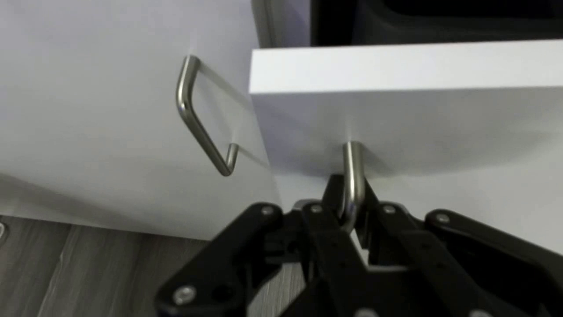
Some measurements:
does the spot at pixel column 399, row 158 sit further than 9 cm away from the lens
Yes
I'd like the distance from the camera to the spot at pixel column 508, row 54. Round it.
11 cm
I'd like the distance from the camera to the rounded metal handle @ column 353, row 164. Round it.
14 cm
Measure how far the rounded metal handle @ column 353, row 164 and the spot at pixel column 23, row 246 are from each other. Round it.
117 cm
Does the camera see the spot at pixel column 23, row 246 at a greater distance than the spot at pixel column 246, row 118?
Yes
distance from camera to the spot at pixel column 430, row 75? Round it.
11 cm
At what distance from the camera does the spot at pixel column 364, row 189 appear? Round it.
14 cm
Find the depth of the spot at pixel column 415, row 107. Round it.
12 cm
